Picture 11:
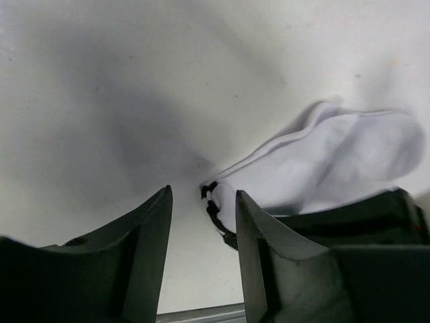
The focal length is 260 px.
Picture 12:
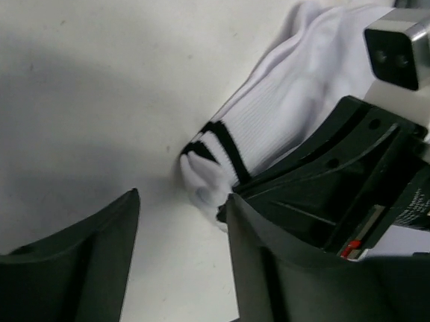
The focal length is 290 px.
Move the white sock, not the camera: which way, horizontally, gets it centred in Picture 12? left
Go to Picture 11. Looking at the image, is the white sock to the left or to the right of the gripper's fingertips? right
